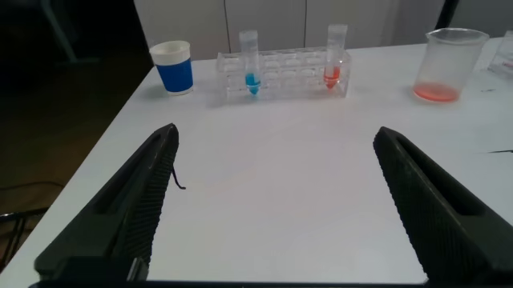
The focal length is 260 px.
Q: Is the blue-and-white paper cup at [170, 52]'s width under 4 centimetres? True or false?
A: False.
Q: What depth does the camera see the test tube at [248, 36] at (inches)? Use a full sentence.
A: The camera sees the test tube at [248, 36] at a depth of 17.7 inches.
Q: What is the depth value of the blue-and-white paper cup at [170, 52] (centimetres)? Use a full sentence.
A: The z-distance from the camera to the blue-and-white paper cup at [170, 52] is 52.3 centimetres.
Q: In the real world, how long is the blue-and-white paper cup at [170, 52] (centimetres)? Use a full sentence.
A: The actual length of the blue-and-white paper cup at [170, 52] is close to 10.8 centimetres.
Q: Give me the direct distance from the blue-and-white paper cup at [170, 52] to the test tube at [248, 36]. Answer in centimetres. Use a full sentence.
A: Measured in 3D, the distance from the blue-and-white paper cup at [170, 52] to the test tube at [248, 36] is 17.6 centimetres.
